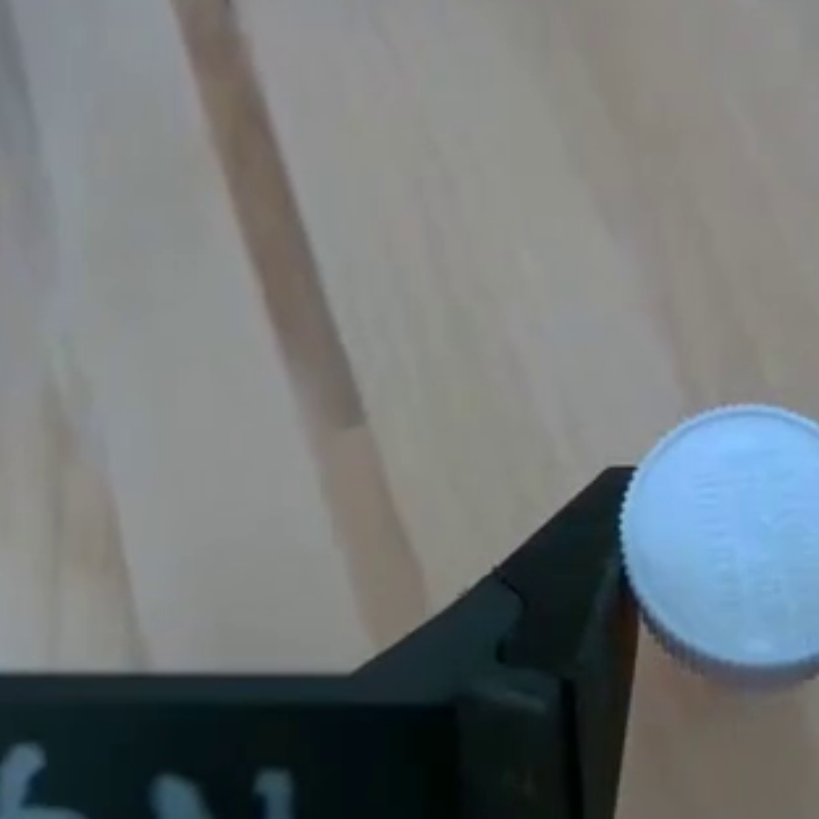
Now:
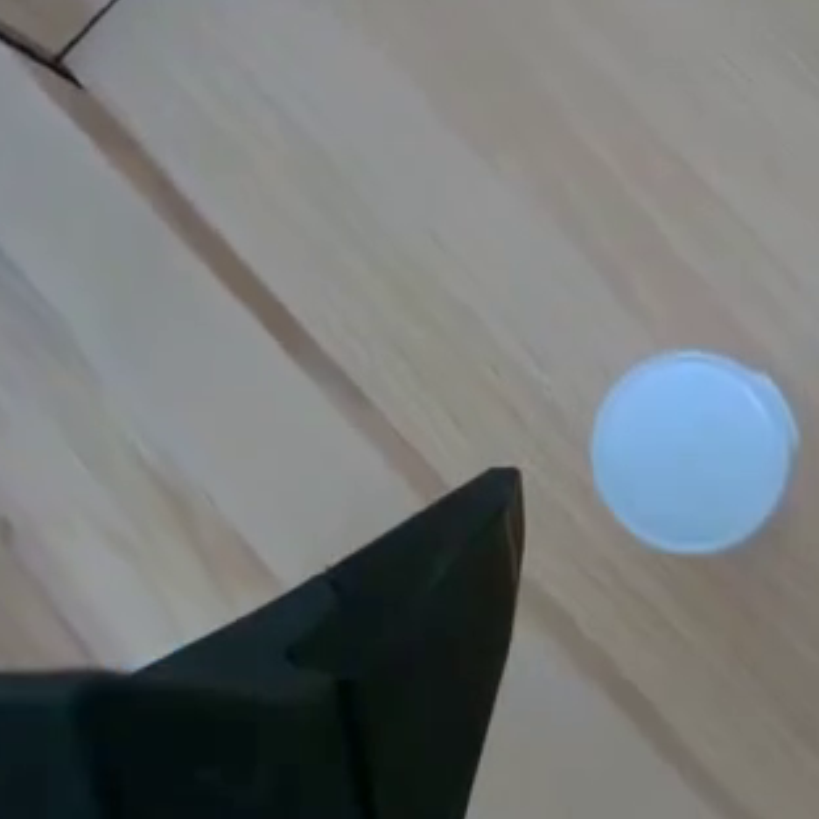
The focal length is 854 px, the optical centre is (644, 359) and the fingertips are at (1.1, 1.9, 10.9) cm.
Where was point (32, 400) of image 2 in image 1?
out of view
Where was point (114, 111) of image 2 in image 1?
[243, 26]
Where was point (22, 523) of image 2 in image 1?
out of view
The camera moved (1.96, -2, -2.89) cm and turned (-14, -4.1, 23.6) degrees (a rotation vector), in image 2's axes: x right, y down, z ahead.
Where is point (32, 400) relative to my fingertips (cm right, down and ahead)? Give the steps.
In image 1: out of view, so can't triangulate
Estimated depth ≈ 25.4 cm
Right of the camera ≈ -18.5 cm
Down from the camera ≈ 1.2 cm
From the fingertips = (right, down, depth) - fingertips = (-18.5, 1.2, 25.4) - (1.1, 1.9, 10.9) = (-19.6, -0.7, 14.5) cm
Between the fingers? no
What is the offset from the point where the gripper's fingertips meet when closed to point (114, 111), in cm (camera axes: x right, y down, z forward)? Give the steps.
In image 1: (243, 26)
Lens distortion: small
Without the rotation = (243, 26) rotated by (14, 4.1, -23.6) degrees = (127, -18)
Shift in y = -18 - 111 = -129 px
Pixels from centre = -18 - 359 = -377 px
Depth = (focal length · move down - pixels from centre · move ahead) / shift = (854 · (-2) - (-377) · (-2.89)) / (-129) = (-1708 - 1089.53) / (-129) = -2797.53 / (-129) = 21.7 cm
Right of the camera ≈ -13.7 cm
Down from the camera ≈ -6.4 cm
From the fingertips = (right, down, depth) - fingertips = (-13.7, -6.4, 21.7) - (1.1, 1.9, 10.9) = (-14.8, -8.3, 10.8) cm
Between the fingers? no
